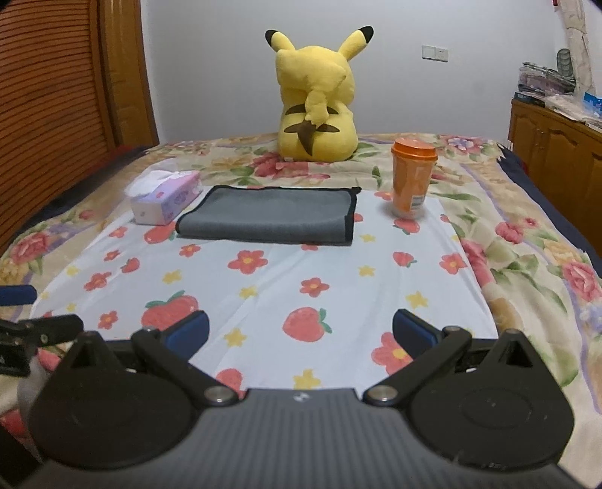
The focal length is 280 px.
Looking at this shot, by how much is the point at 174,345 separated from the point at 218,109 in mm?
1916

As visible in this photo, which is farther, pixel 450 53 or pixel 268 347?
pixel 450 53

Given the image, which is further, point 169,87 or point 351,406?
point 169,87

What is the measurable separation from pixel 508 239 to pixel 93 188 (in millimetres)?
1083

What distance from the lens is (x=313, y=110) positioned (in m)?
0.662

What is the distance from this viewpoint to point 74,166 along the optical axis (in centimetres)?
68.0

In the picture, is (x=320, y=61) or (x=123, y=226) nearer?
(x=123, y=226)

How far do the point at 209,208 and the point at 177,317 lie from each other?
25.4 cm

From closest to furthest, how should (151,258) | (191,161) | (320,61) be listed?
(151,258) < (320,61) < (191,161)

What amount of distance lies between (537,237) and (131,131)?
6.940 feet

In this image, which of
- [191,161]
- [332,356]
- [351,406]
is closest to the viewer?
[351,406]

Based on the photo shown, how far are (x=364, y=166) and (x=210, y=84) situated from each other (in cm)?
143.5

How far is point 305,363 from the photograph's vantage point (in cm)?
25.4

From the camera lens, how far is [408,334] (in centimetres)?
11.3

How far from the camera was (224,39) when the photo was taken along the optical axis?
1.361m

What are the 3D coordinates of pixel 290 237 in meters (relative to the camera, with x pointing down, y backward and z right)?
(-0.014, -0.420, -0.019)

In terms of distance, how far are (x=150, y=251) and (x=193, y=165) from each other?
521mm

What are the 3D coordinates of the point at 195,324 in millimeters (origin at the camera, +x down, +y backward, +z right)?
(34, -114, -48)

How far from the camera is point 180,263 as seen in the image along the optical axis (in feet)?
1.278

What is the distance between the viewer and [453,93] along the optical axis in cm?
135.8

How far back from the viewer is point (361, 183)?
640 mm

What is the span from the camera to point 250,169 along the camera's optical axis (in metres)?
0.744

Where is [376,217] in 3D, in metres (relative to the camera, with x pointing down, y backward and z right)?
(-0.052, -0.477, 0.130)
